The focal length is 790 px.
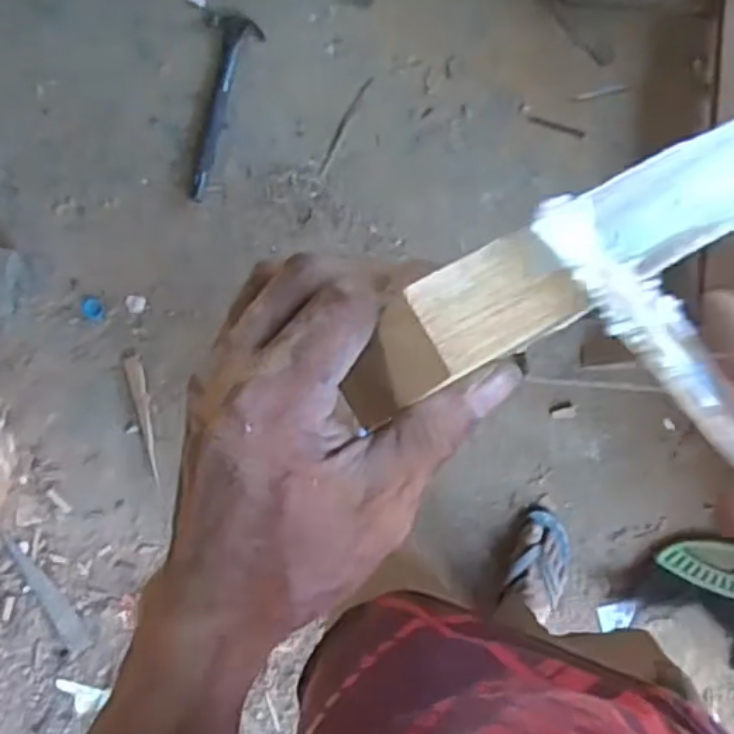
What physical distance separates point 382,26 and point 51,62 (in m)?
0.603

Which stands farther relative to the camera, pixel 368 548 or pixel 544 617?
pixel 544 617

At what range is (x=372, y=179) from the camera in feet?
4.595

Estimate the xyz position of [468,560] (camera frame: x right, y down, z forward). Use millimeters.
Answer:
(169, 322, 1297)

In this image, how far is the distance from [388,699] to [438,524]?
2.578ft

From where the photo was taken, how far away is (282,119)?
1.426 m

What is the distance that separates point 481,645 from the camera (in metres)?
0.539

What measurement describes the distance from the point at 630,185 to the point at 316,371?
0.372ft

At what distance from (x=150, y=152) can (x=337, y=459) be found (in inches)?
50.31

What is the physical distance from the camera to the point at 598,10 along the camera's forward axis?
55.63 inches

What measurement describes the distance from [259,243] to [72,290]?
33.5cm

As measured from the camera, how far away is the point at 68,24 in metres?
1.482

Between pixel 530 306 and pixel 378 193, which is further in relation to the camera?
pixel 378 193

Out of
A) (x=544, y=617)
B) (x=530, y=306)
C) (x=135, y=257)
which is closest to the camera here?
(x=530, y=306)

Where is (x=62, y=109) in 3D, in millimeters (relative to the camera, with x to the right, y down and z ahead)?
(-549, -464, 1481)

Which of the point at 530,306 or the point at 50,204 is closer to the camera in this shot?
the point at 530,306

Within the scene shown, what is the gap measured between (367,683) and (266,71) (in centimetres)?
117.4

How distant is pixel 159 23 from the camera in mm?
1504

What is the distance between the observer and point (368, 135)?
141.0 cm

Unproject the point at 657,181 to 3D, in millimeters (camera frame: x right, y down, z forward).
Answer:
(92, -58, 250)

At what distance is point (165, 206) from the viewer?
1.394m

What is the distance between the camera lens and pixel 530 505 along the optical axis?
1.294m

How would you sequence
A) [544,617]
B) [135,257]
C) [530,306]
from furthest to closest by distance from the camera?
[135,257]
[544,617]
[530,306]
